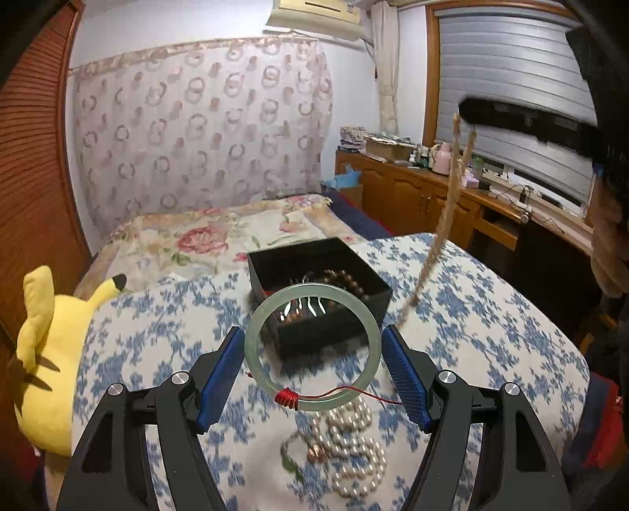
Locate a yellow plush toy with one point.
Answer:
(43, 354)

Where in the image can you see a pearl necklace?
(350, 444)

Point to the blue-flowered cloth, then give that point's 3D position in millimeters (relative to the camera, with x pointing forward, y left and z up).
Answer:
[491, 315], at (291, -270, -72)

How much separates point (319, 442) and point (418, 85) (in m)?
2.381

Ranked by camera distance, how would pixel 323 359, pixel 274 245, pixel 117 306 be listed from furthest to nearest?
pixel 274 245 > pixel 117 306 > pixel 323 359

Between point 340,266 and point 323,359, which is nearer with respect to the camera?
point 323,359

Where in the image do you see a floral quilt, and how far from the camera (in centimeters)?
(205, 236), 106.2 centimeters

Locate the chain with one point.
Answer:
(444, 220)

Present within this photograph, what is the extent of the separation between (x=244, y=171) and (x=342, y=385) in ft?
6.673

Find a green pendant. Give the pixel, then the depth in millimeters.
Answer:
[289,464], 146 millimeters

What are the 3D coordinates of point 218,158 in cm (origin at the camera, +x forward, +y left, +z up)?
(174.8, 79.4, 90.1)

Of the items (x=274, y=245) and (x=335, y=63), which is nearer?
(x=274, y=245)

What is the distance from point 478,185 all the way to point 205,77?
7.132ft

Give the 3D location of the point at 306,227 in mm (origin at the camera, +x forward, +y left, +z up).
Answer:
(1165, 36, 194)

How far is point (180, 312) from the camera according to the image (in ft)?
0.909

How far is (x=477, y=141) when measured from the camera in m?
1.334

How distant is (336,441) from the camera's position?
6.34 inches

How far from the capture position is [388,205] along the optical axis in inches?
69.09

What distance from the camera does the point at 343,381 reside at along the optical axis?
21.7 cm

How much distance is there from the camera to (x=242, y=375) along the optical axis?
216 mm

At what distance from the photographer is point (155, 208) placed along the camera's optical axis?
1684 millimetres

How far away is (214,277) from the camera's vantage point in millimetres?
340

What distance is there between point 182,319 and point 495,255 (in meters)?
1.573
